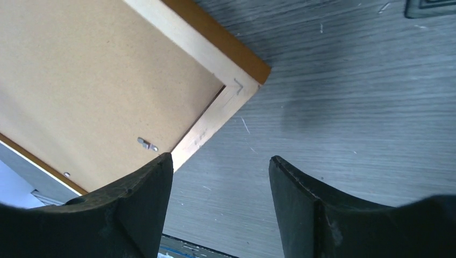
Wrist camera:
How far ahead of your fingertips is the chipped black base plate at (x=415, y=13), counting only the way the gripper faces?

0.6 in.

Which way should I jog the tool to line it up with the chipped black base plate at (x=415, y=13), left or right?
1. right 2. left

1.

